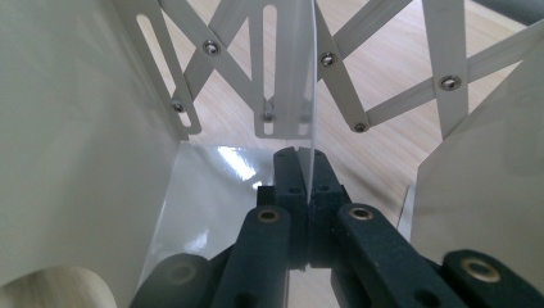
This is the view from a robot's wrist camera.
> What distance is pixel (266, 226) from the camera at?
0.067m
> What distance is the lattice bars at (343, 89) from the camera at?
0.163m
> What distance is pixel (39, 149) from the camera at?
0.091m
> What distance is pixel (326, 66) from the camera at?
0.150m
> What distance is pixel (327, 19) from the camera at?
0.321m
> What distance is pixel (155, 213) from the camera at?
0.201m
